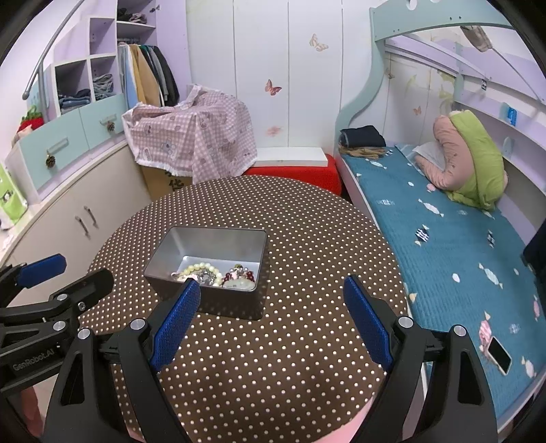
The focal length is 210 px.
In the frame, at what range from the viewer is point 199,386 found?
0.578 ft

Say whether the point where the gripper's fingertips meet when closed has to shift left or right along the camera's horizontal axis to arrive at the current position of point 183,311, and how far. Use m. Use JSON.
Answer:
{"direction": "left", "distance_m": 0.041}

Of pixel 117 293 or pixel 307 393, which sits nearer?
pixel 307 393

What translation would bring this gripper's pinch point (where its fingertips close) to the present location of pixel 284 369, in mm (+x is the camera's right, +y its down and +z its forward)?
(15, 121, 65)

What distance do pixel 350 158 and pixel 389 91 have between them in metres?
0.728

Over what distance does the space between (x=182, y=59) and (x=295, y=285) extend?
174.6 centimetres

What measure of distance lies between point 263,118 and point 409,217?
4.185ft

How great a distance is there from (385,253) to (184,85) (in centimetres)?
171.3

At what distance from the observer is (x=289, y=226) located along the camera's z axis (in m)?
0.381

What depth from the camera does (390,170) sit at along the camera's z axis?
1.201m

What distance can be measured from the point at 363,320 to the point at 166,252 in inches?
10.64

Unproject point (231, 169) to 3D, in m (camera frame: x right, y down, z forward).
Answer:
(-0.234, -0.362, 1.278)

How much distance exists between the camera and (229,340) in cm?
22.5

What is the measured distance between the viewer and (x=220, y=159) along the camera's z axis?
108.3 centimetres

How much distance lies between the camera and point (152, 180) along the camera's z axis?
3.613 feet

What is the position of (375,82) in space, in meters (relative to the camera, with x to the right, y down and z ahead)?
(0.819, -1.110, 1.182)

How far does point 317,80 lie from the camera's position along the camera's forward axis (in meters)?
1.281

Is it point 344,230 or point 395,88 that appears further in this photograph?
point 395,88

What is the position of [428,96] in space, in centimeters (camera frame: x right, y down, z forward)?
(135.2, -110.7, 114.0)

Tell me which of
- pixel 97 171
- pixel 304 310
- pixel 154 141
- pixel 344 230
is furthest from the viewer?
pixel 154 141

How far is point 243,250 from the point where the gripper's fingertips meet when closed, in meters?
0.178

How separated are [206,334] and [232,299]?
6.9cm

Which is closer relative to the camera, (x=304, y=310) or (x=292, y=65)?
(x=304, y=310)

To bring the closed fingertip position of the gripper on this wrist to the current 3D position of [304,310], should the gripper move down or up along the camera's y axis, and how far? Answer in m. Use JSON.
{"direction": "down", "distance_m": 0.070}

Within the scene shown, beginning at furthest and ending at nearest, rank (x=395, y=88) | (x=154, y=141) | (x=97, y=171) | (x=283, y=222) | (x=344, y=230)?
(x=395, y=88)
(x=154, y=141)
(x=97, y=171)
(x=283, y=222)
(x=344, y=230)

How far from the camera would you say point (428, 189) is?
1025mm

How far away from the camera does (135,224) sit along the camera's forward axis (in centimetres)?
41.2
